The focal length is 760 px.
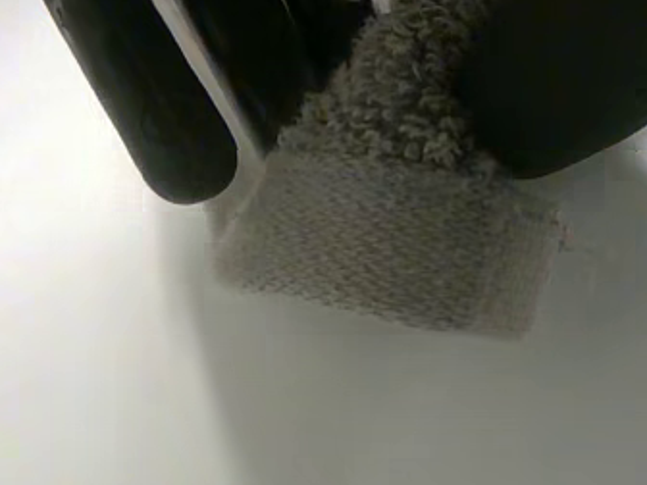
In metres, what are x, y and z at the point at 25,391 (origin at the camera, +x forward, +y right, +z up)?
(0.178, -0.066, -0.033)

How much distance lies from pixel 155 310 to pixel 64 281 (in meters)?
0.04

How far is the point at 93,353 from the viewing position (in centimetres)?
17.5

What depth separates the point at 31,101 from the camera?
30.1cm

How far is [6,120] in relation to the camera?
0.982ft

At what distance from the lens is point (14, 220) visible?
23.8cm

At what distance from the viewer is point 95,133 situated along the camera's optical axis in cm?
25.1

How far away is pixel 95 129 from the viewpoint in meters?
0.25

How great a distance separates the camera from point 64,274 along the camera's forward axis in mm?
202

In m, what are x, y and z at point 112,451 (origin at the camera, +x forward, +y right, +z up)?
(0.152, -0.040, -0.040)

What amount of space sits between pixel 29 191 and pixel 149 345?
10.4 cm

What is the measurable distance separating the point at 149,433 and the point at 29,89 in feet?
0.68

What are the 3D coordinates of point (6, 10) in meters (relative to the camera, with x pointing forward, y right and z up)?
(0.417, -0.172, 0.127)

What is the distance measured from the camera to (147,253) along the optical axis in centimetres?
18.9

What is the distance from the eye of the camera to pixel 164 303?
6.81 inches
